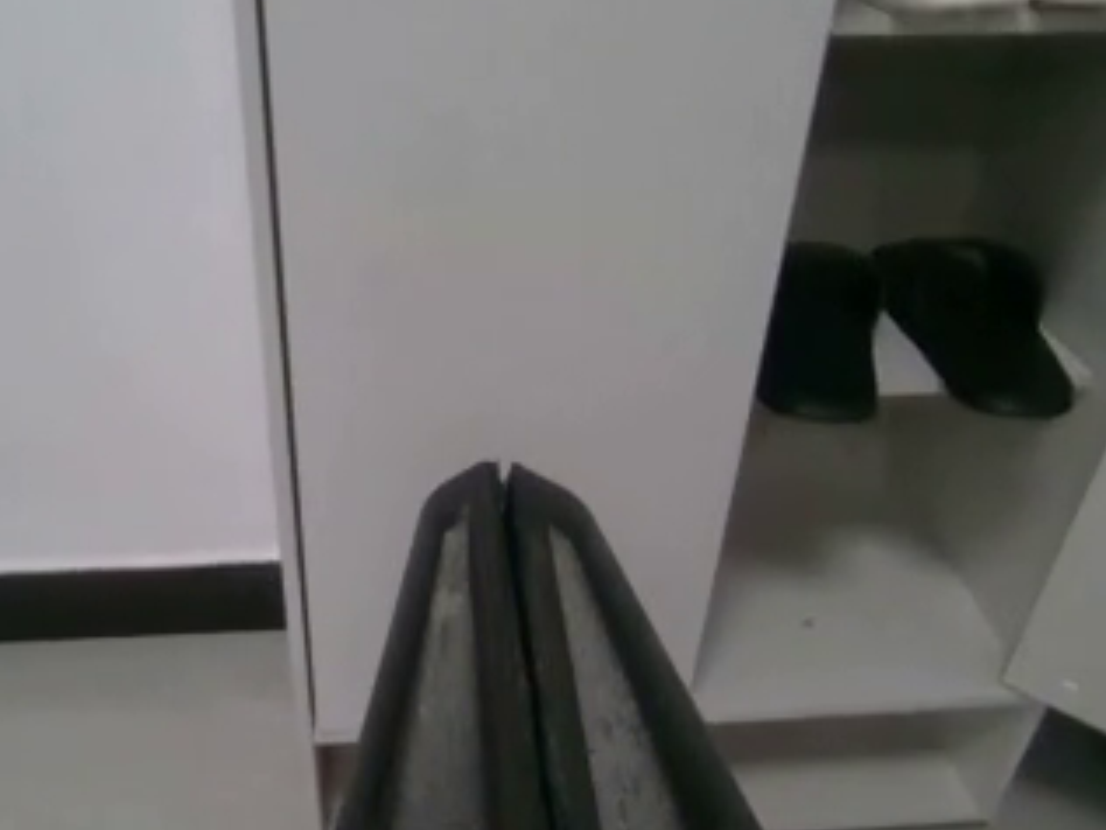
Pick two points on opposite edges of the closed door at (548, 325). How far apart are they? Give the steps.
Physical size: about 24.4 cm
Endpoints: (288, 325), (764, 325)
Size in pixels = 764 - 288 = 476 px
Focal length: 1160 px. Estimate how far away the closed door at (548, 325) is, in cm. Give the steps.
Distance from the camera = focal length * physical size / size in pixels = 1160 * 24.4 / 476 = 59.5 cm
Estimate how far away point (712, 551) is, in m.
0.691
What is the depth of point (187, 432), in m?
0.931
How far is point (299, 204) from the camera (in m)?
0.525
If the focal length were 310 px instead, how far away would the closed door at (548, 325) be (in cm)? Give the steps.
Distance from the camera = focal length * physical size / size in pixels = 310 * 24.4 / 476 = 15.9 cm
